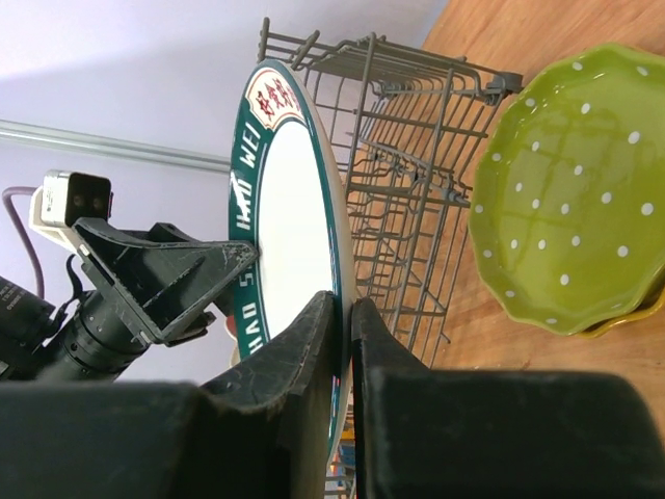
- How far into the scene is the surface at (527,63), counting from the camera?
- It's 0.413 m away.
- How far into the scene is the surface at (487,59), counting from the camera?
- It's 0.485 m away.
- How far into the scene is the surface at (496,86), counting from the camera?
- It's 0.392 m away.
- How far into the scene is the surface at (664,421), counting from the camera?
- It's 0.246 m away.
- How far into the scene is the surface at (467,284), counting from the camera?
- It's 0.476 m away.
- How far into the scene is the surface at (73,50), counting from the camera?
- It's 0.758 m away.
